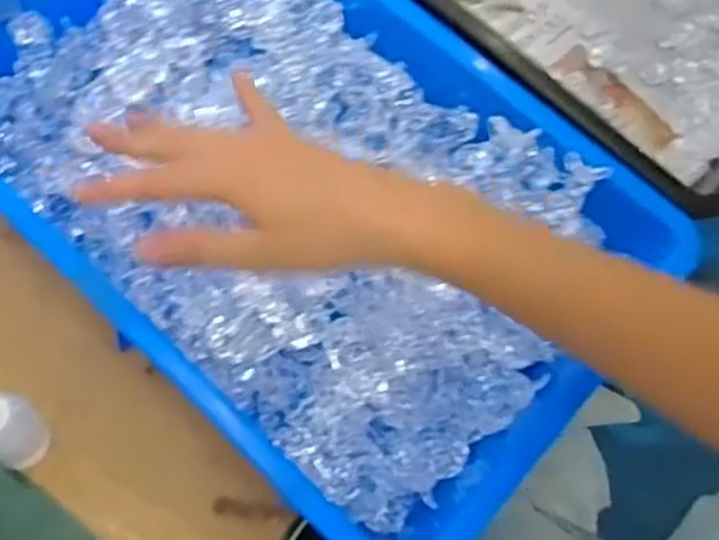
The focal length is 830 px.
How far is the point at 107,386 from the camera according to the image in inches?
19.76

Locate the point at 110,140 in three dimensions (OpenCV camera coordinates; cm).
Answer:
(-13.0, -6.6, 40.9)

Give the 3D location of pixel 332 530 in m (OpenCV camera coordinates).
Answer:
(-0.017, 0.130, 0.412)

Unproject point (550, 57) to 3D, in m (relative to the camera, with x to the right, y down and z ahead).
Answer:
(0.136, -0.158, 0.651)

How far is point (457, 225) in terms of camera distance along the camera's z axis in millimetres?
370

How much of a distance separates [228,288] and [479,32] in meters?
0.23

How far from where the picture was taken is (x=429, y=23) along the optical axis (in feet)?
1.75

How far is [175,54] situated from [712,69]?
388 millimetres

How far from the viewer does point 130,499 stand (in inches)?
18.93

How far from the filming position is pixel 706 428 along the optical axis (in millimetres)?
376

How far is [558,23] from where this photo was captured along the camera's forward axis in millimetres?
661

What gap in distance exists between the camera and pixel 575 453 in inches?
50.33

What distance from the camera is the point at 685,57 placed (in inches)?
25.64

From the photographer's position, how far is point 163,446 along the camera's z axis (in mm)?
497
